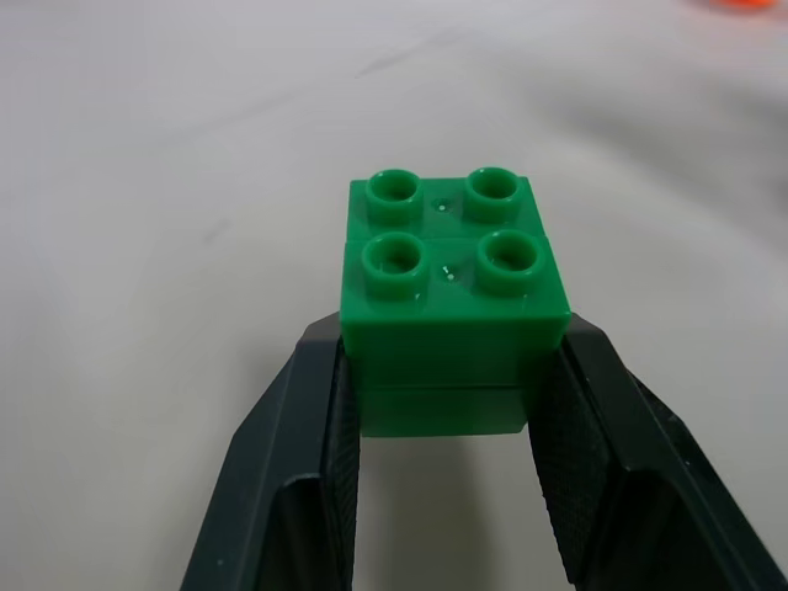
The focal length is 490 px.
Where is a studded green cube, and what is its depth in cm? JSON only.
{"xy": [456, 308], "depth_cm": 7.0}
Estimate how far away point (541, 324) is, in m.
0.070
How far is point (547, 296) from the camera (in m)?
0.071
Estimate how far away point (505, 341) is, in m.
0.072
